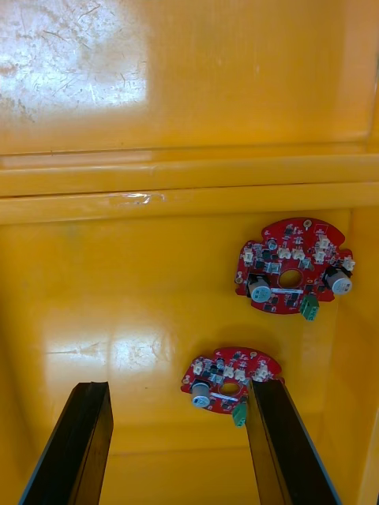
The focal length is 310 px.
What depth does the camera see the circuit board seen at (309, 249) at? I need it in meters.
~0.240 meters
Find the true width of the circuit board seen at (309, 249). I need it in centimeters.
~8.5 centimeters
